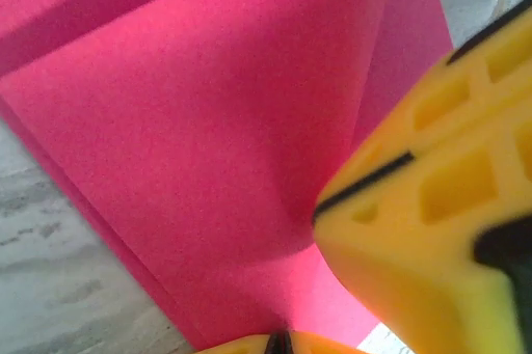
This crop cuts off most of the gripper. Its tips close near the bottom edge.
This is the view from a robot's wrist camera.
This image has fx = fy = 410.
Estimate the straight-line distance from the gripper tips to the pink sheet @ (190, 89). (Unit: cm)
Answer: approximately 6.0 cm
